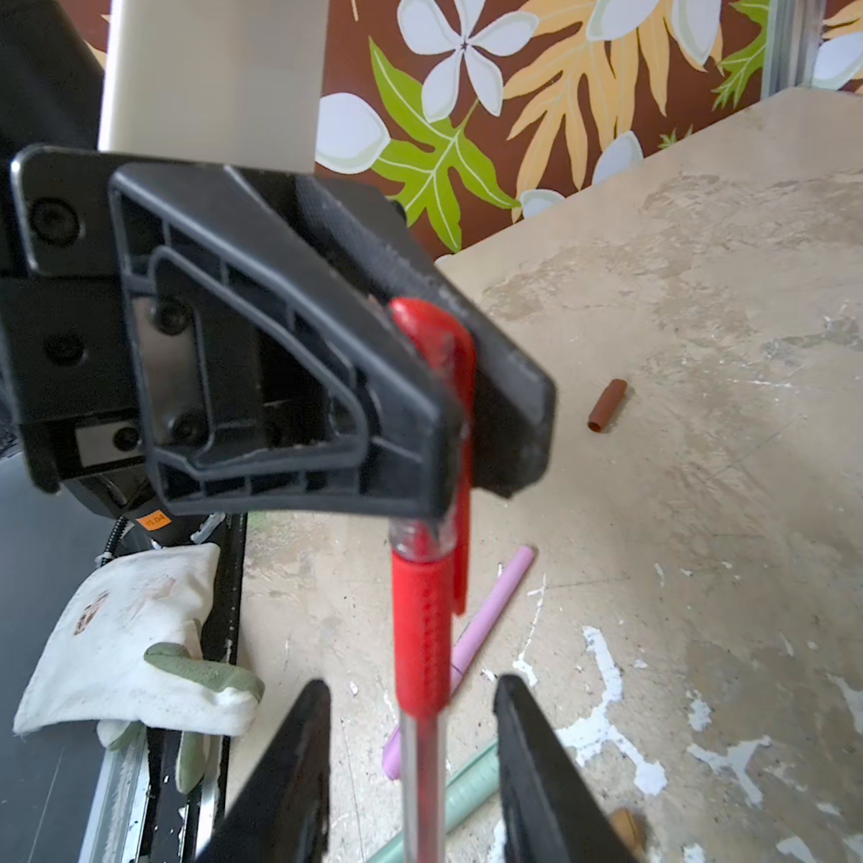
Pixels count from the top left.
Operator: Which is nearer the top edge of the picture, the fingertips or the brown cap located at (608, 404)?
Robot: the brown cap located at (608, 404)
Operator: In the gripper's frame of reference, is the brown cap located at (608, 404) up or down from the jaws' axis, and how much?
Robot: down: 5.0cm
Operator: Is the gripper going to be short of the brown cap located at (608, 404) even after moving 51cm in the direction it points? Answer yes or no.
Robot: no
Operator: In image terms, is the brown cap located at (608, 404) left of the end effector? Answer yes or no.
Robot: no
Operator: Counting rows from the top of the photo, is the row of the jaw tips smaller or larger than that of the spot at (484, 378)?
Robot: larger
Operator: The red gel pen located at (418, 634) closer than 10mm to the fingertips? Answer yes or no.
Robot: no
